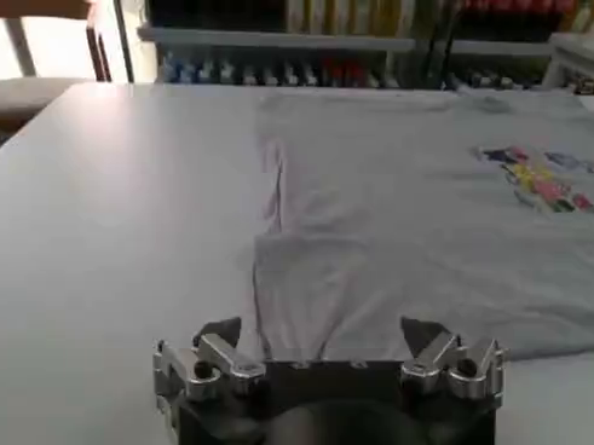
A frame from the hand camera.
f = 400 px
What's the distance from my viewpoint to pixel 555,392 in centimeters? About 23 cm.
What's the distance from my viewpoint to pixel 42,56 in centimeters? About 180 cm.
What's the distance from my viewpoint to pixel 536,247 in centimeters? About 34 cm.
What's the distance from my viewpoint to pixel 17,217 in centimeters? About 33 cm.
